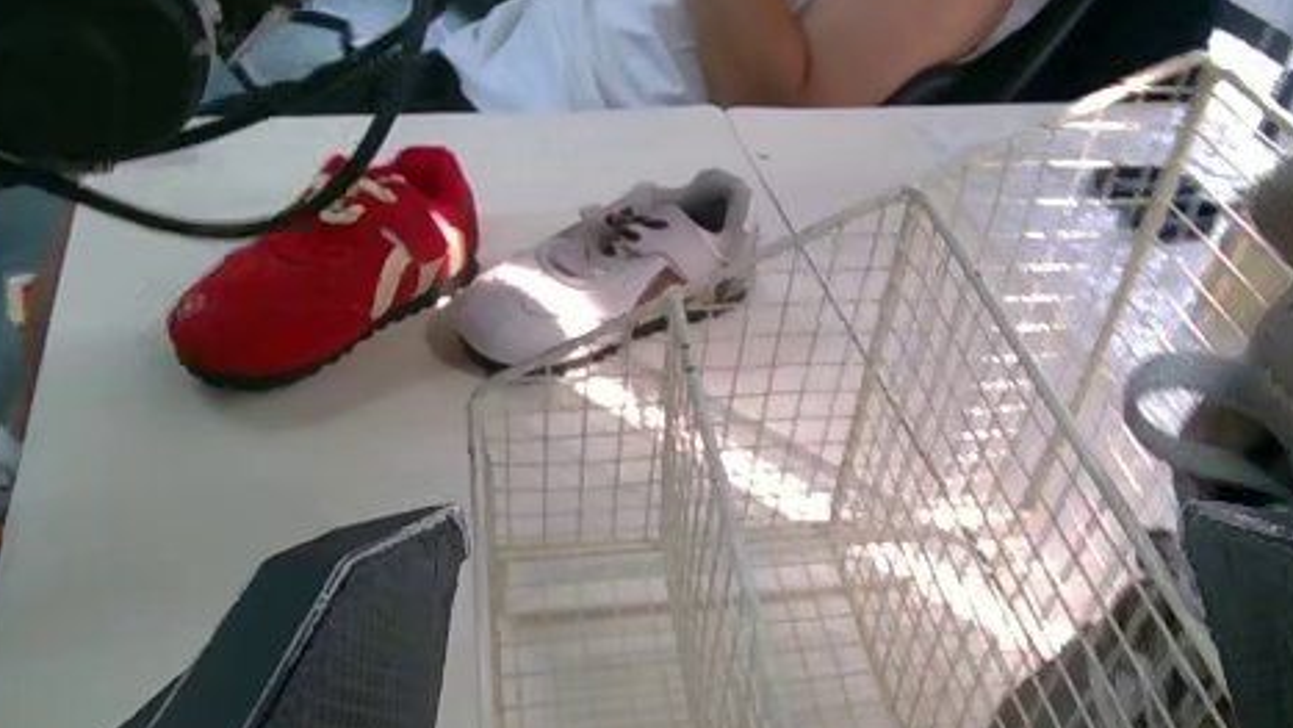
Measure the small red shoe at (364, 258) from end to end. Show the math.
Actual size ≈ 15.5 cm
Edge pixels: (186, 366), (471, 194)
Apparent size = sqrt((471 - 186)^2 + (366 - 194)^2) = 333 px
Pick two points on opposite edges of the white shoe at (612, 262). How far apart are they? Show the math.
Actual size ≈ 15.7 cm
Edge pixels: (451, 321), (753, 211)
Apparent size = sqrt((753 - 451)^2 + (321 - 211)^2) = 321 px
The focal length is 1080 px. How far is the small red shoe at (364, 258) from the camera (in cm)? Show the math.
Depth = focal length * actual size / apparent size = 1080 * 15.5 / 333 = 50.3 cm
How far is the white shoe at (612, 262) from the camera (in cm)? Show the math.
Depth = focal length * actual size / apparent size = 1080 * 15.7 / 321 = 52.8 cm
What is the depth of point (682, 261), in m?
0.516
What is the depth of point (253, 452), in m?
0.459
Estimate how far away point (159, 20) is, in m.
0.251
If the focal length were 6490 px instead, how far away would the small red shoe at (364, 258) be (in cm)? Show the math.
Depth = focal length * actual size / apparent size = 6490 * 15.5 / 333 = 302.1 cm
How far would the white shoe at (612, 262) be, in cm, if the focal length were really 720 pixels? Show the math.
Depth = focal length * actual size / apparent size = 720 * 15.7 / 321 = 35.2 cm
